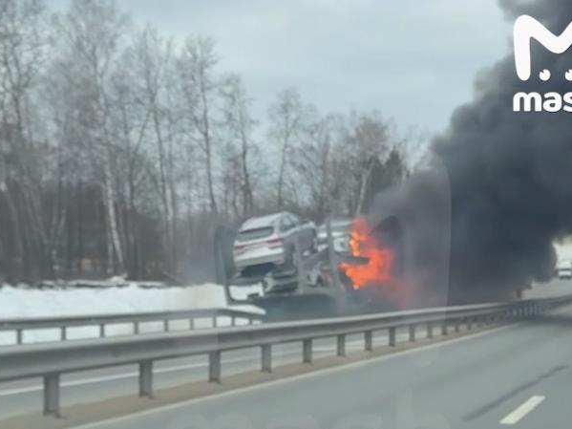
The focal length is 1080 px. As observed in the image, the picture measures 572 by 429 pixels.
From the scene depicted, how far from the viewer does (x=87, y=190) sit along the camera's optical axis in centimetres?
5350

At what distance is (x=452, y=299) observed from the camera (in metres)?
39.8

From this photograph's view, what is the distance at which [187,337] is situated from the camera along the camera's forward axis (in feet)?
44.2

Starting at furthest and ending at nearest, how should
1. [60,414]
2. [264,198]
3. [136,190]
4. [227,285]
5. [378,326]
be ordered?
1. [264,198]
2. [136,190]
3. [227,285]
4. [378,326]
5. [60,414]

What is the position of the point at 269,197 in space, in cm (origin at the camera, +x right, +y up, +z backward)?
(-94, 100, -6290)

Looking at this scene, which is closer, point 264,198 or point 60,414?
point 60,414

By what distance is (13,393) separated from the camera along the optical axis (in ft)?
47.6

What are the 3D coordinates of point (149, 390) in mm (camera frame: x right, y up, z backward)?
(-1617, -2081, -12821)

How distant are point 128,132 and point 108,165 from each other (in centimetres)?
205

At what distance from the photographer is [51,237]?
158 feet

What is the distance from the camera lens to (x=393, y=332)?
22.7 metres

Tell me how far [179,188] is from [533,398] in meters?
44.6

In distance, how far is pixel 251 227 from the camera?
1178 inches

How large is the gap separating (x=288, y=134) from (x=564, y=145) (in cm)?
3039

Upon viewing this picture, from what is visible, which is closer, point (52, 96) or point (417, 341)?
point (417, 341)

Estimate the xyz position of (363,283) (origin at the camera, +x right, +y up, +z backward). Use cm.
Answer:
(221, -196, -3078)

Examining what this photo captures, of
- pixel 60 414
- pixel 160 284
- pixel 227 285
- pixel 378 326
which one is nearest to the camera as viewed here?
pixel 60 414

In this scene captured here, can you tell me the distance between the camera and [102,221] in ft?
185

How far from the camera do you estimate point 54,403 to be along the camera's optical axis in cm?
1093

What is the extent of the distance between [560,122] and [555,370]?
83.7 ft

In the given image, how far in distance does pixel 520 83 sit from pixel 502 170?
355 centimetres

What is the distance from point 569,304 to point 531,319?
45.9 feet

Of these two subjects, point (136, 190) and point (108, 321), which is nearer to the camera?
point (108, 321)
